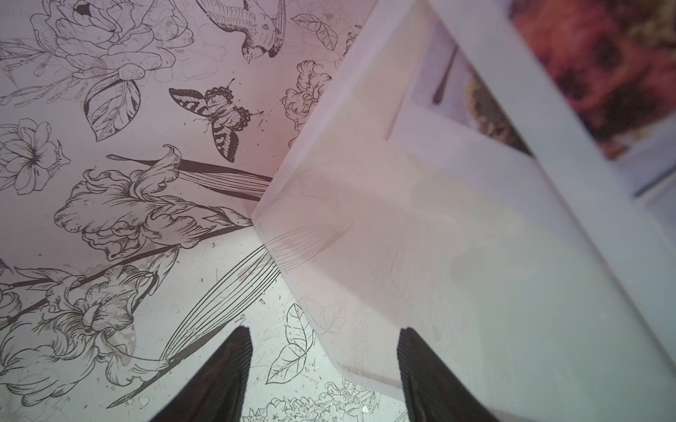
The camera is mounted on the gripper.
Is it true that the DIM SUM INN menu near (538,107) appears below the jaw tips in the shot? No.
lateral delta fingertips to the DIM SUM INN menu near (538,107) It's 5.0 cm right.
